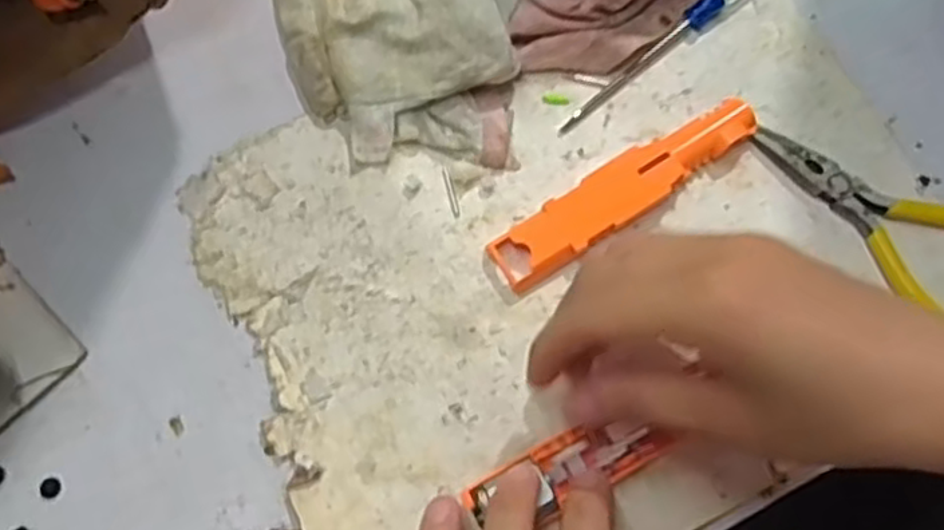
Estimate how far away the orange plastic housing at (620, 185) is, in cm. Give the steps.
Edge pixels: (499, 275), (751, 106)
True span ≈ 12.0 cm
Span in the image = √((751 − 499)² + (275 − 106)²) = 303 px
Focal length ≈ 830 px
Depth = focal length × true span ÷ span in the image = 830 × 12.0 ÷ 303 = 32.9 cm
